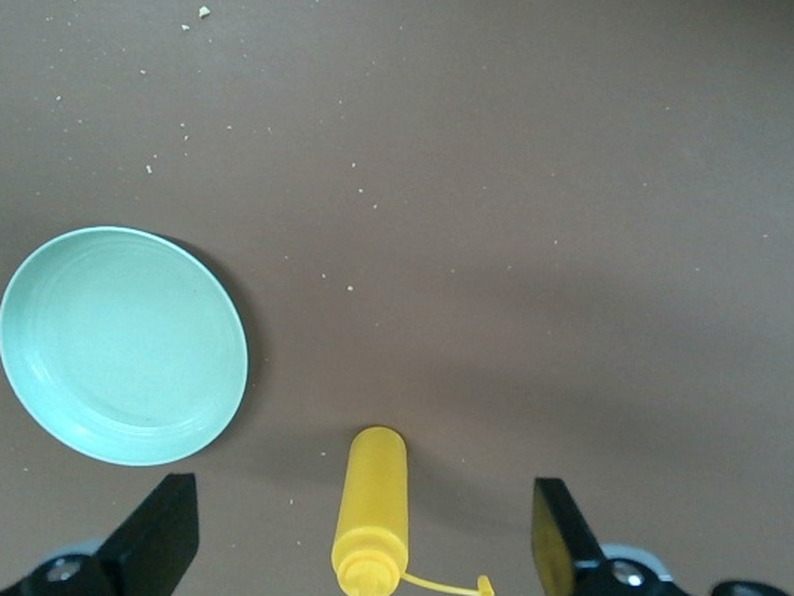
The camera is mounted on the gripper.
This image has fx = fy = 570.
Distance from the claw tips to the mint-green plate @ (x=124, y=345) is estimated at 37.7 centimetres.
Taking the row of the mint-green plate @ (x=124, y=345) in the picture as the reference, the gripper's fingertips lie below it.
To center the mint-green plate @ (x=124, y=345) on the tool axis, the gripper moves 22.0 centimetres left and 2.7 centimetres down.
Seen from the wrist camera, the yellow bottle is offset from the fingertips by 1.1 centimetres left.
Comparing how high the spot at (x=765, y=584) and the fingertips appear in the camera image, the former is lower.
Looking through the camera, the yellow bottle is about 34.7 centimetres away.
